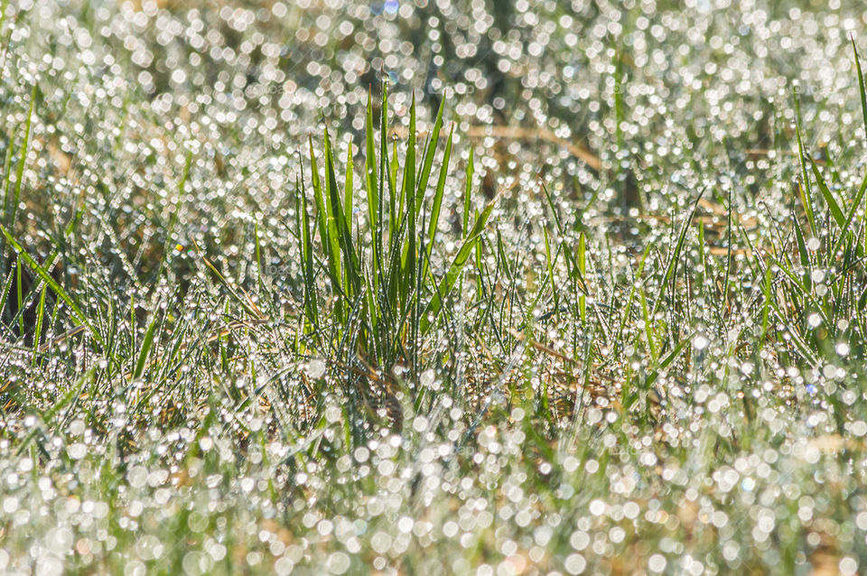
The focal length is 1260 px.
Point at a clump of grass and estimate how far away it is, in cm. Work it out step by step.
Position in the image: (380, 248)
Endpoints: (364, 362), (386, 88)
Size in pixels = sqrt((386 - 364)^2 + (362 - 88)^2) = 275 px
Actual size: about 12.0 cm
Depth = focal length * actual size / size in pixels = 1260 * 12.0 / 275 = 55.0 cm
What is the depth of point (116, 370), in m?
0.560
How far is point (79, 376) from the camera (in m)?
0.559
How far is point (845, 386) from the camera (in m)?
0.504
